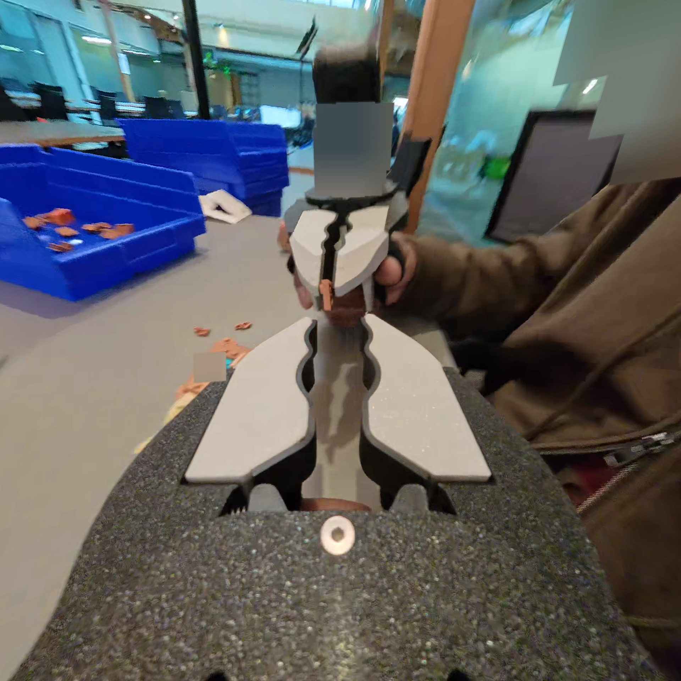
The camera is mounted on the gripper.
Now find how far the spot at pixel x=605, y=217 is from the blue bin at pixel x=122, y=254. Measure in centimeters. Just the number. 51.0
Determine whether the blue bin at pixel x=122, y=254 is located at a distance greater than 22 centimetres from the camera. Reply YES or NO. YES
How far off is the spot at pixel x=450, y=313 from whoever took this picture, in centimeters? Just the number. 33.3
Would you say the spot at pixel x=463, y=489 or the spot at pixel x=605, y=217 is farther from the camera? spot at pixel x=605, y=217
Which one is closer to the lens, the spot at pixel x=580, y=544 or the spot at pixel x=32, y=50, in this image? spot at pixel x=580, y=544
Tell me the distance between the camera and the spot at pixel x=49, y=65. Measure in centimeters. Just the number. 447.1
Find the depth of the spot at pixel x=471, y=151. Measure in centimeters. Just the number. 411.0
